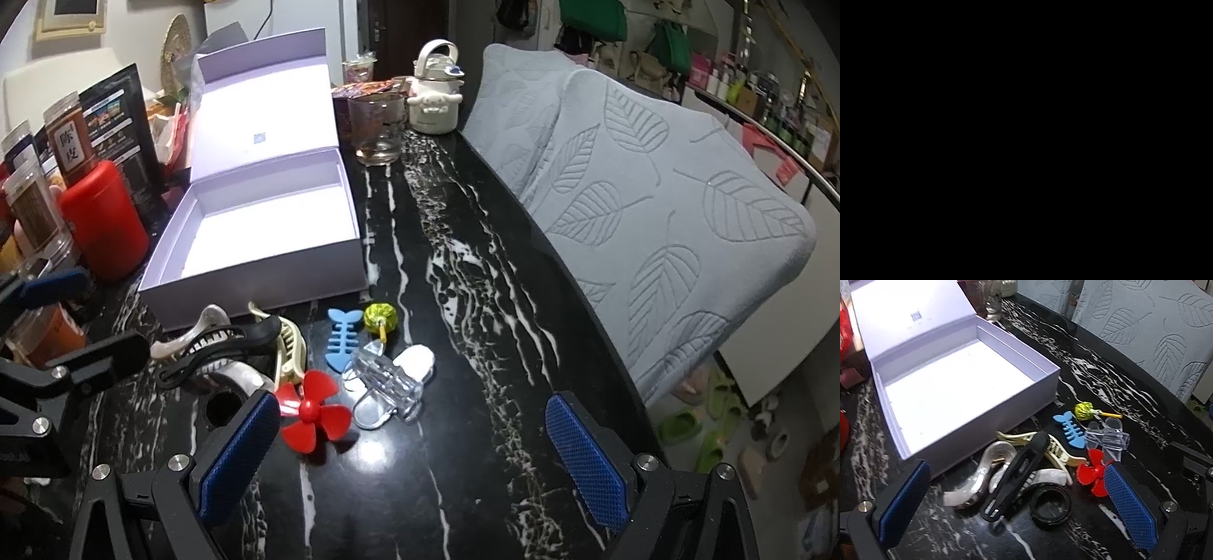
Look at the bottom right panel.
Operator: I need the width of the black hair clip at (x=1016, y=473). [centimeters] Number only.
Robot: 2
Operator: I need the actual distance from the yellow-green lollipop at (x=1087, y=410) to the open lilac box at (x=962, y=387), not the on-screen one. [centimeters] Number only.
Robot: 19
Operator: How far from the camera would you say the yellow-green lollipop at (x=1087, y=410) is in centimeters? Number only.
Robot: 27
